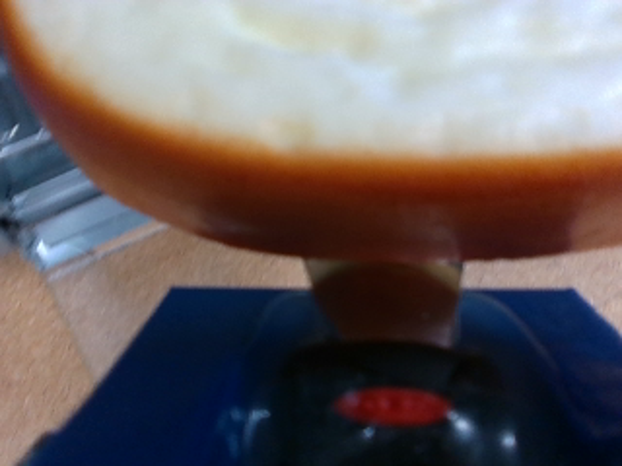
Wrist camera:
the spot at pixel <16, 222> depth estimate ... 29.7cm
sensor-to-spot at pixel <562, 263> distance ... 38.6cm
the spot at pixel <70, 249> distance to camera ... 31.3cm
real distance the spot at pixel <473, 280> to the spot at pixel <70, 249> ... 23.8cm
